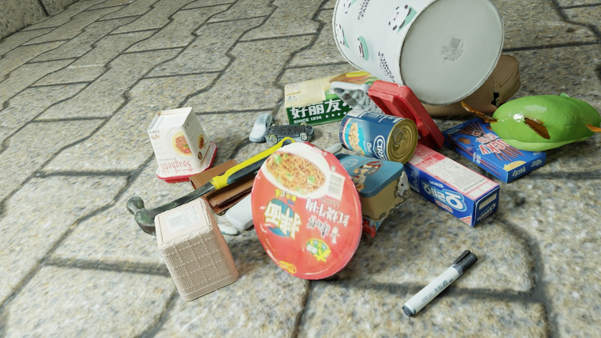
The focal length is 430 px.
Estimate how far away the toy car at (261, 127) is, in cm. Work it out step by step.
Edges: (268, 113), (255, 142)
Real size ≈ 7.1 cm
Size in the image = √((268 − 255)² + (142 − 113)²) = 32 px
Depth = focal length × real size ÷ size in the image = 430 × 7.1 ÷ 32 = 95.4 cm
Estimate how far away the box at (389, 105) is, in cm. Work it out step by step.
Edges: (332, 81), (440, 148)
Real size ≈ 22.6 cm
Size in the image = √((440 − 332)² + (148 − 81)²) = 127 px
Depth = focal length × real size ÷ size in the image = 430 × 22.6 ÷ 127 = 76.5 cm
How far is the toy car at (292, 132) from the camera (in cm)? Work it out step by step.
Edges: (264, 134), (313, 133)
Real size ≈ 10.4 cm
Size in the image = √((313 − 264)² + (134 − 133)²) = 49 px
Depth = focal length × real size ÷ size in the image = 430 × 10.4 ÷ 49 = 91.3 cm
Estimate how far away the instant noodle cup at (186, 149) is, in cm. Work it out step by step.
Edges: (181, 107), (181, 182)
Real size ≈ 15.1 cm
Size in the image = 182 − 107 = 75 px
Depth = focal length × real size ÷ size in the image = 430 × 15.1 ÷ 75 = 86.6 cm
